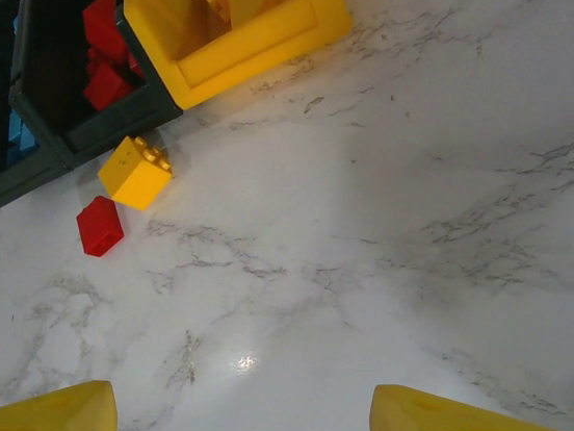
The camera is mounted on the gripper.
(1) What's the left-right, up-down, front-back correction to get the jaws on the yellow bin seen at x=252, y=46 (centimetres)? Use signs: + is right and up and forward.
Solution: [0.4, 7.9, 20.1]
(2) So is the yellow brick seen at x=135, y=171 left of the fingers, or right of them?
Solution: left
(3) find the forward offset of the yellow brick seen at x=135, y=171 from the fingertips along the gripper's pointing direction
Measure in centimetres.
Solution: 21.4
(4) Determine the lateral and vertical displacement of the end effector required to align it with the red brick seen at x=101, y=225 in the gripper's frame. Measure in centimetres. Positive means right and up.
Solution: [-11.3, -4.6]
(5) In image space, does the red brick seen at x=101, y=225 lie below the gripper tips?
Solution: no
